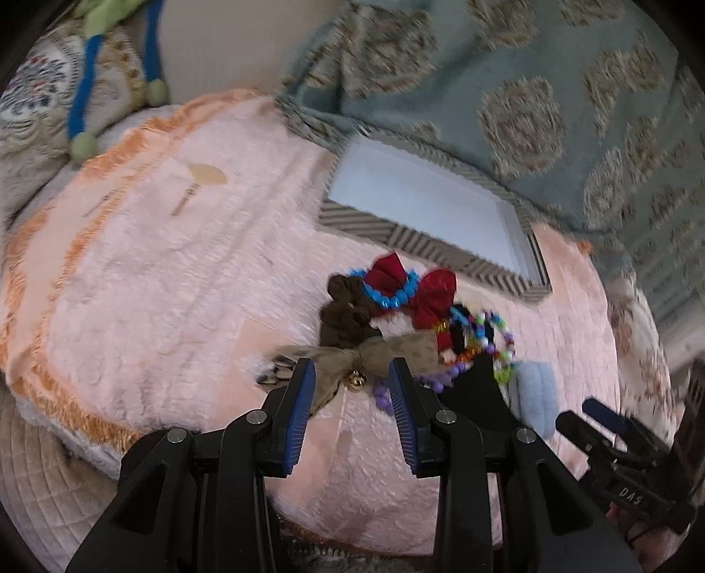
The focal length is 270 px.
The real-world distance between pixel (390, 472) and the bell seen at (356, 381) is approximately 7.8cm.
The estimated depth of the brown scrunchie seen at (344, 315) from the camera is 20.6cm.
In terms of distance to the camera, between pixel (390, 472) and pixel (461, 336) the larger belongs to pixel (461, 336).
